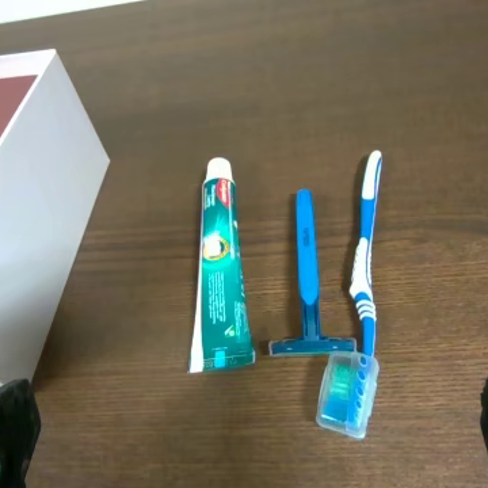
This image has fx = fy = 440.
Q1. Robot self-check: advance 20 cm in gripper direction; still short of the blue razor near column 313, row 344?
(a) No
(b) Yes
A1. a

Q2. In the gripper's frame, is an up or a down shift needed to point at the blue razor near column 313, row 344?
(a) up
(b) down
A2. b

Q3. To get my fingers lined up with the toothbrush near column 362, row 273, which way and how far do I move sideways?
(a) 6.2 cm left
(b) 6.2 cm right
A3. b

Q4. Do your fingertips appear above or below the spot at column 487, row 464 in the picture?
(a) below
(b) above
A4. b

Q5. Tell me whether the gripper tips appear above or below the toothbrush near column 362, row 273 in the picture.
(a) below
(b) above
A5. a

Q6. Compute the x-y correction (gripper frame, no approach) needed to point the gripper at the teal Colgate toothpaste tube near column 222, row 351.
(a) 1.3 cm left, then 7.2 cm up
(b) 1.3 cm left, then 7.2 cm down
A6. b

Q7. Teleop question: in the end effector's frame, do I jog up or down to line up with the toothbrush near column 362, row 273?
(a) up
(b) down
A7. b

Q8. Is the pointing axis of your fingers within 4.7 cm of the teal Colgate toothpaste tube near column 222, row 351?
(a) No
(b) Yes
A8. a

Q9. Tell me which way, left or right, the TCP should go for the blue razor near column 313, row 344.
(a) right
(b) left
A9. a

